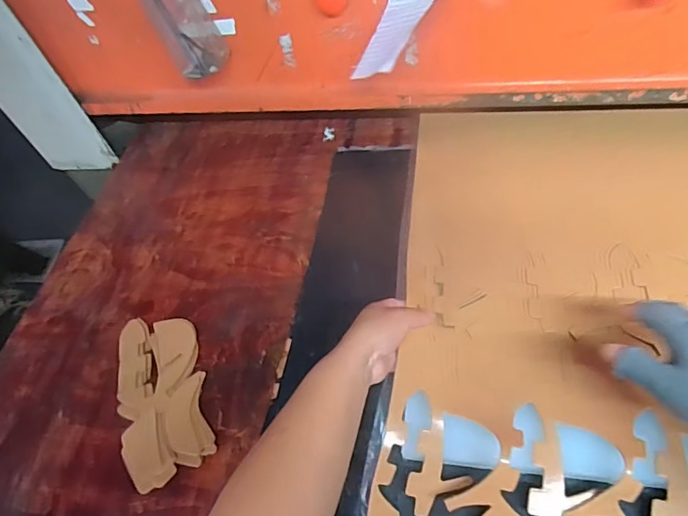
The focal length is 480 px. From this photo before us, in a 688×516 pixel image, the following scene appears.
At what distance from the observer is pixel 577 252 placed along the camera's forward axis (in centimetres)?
55.6

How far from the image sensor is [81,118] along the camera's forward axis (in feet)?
2.778

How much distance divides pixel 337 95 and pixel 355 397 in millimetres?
479

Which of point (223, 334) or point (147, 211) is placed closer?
point (223, 334)

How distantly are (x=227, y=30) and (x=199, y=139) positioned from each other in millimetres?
240

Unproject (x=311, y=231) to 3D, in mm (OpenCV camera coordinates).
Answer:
(-46, -37, 701)

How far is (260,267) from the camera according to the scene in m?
0.685

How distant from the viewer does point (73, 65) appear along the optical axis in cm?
78.3

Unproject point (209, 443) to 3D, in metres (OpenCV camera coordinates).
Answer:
(-0.149, 0.208, 0.536)

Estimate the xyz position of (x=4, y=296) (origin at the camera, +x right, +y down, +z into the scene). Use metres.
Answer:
(-1.351, 0.157, 1.972)

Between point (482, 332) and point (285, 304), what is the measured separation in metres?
0.256

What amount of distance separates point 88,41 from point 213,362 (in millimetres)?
524

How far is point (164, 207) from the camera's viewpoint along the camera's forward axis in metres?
0.796

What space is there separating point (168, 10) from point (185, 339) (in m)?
0.419

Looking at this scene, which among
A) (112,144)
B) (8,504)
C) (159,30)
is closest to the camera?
(8,504)

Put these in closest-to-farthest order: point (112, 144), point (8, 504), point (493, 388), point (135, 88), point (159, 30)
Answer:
point (493, 388)
point (8, 504)
point (159, 30)
point (135, 88)
point (112, 144)

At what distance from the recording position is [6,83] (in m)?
0.819

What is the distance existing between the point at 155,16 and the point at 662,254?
0.675 m

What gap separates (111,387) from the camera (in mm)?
620

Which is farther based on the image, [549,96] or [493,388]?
[549,96]

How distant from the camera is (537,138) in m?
0.747

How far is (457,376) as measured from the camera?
0.495 meters
